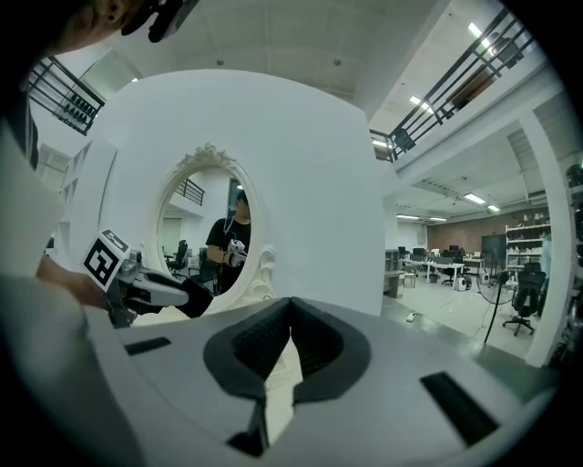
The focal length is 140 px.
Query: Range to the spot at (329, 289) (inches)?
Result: About 21.2 in
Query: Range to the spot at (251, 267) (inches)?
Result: About 18.9 in
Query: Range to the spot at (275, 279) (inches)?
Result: About 20.2 in
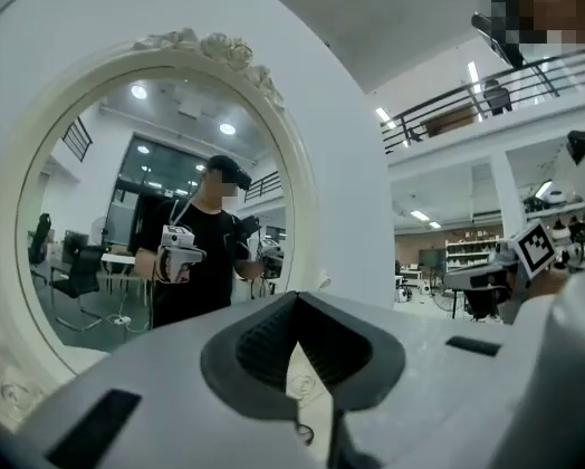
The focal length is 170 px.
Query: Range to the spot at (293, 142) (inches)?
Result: About 11.8 in
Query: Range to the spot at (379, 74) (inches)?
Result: About 95.6 in
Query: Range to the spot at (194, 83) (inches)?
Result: About 8.3 in
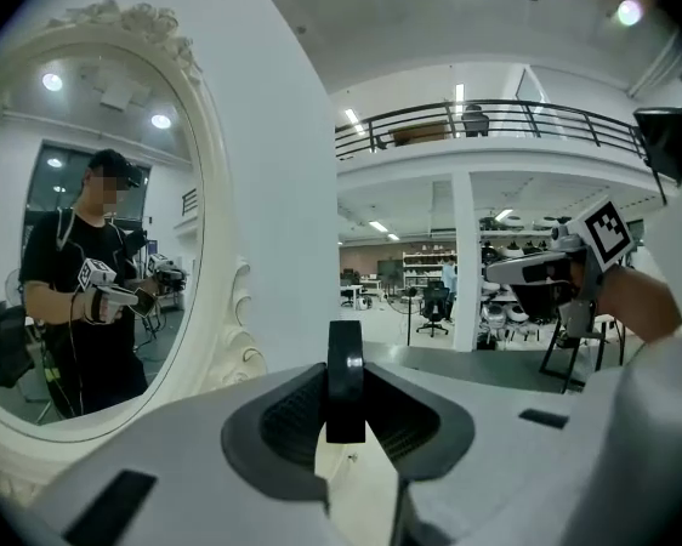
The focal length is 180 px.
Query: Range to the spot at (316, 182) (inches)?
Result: About 25.1 in
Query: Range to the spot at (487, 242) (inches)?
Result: About 83.6 in
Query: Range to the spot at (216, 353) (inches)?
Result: About 10.2 in
